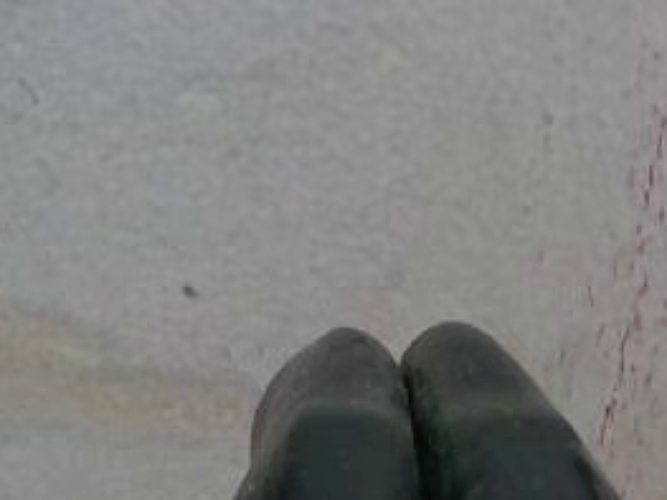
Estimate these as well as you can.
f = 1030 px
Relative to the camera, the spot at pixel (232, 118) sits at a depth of 25.4 cm.
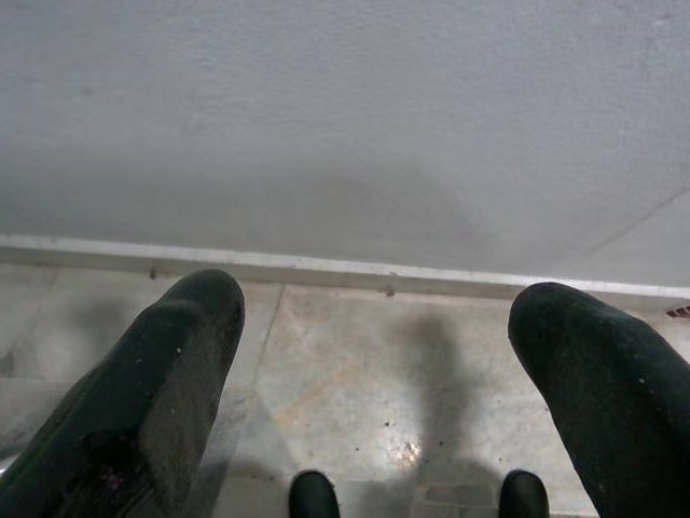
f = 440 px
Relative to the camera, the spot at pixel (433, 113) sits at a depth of 33.7 cm.
